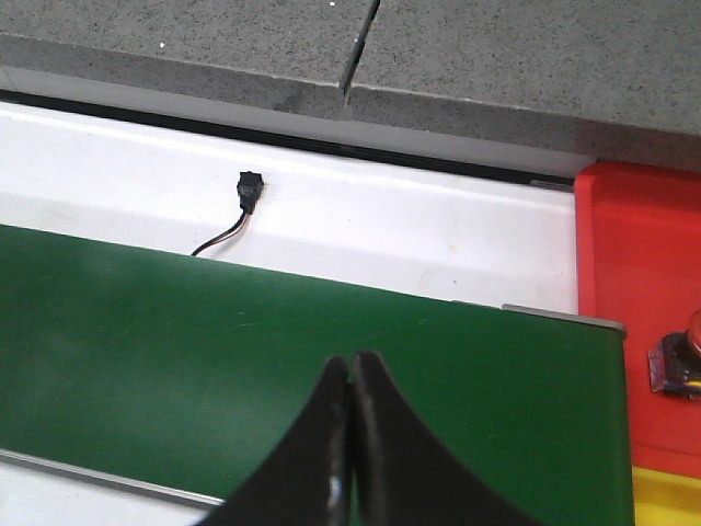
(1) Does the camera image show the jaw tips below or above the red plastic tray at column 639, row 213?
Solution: Below
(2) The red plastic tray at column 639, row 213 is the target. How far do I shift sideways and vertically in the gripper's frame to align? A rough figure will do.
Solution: 0.25 meters right, 0.07 meters down
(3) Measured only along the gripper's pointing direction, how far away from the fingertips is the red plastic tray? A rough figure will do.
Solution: Around 0.37 meters
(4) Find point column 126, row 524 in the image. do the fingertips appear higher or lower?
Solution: Higher
